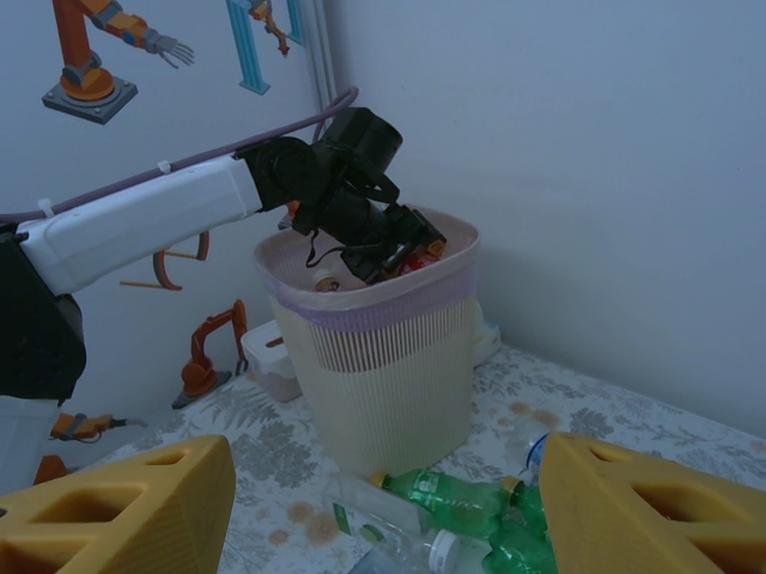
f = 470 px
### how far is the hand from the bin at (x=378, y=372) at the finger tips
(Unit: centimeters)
42.5 cm

